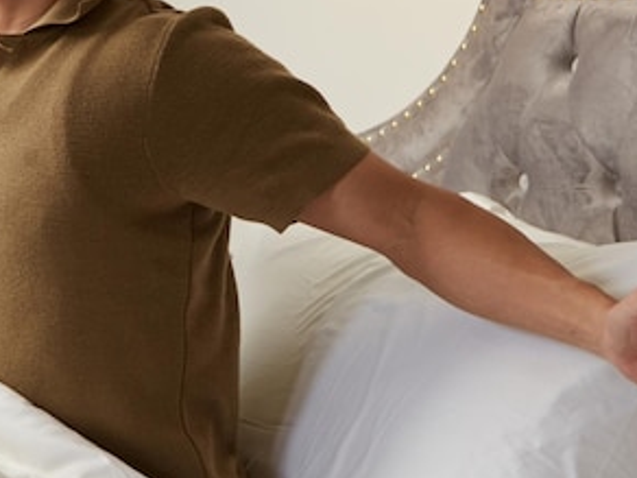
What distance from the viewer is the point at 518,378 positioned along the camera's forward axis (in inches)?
63.5

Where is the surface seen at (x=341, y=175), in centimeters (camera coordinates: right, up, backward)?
(2, 6, -160)

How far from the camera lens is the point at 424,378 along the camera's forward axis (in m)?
1.69

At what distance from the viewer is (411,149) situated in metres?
2.63

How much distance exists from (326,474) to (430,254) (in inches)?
10.6

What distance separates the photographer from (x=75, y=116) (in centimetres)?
165

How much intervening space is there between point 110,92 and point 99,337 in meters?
0.24

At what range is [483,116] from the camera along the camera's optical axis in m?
2.46

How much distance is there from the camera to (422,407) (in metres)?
1.67

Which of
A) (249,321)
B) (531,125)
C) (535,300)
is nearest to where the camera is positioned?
(535,300)

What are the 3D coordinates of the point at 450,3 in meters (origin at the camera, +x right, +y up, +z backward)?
(0.21, 0.38, -2.80)

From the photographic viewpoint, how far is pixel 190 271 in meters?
1.69

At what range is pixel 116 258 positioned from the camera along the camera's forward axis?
1660mm

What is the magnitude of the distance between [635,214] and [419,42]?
76cm

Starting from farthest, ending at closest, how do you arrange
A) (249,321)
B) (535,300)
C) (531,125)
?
(531,125), (249,321), (535,300)

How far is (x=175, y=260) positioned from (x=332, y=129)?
207mm

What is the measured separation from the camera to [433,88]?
8.67ft

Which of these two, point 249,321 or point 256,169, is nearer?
point 256,169

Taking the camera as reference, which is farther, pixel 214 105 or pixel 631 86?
pixel 631 86

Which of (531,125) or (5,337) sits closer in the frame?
(5,337)

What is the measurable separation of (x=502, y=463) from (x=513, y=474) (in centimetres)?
2

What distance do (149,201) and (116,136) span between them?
0.07 meters

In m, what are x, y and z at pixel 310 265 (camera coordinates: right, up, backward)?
(-0.01, -0.03, -1.92)
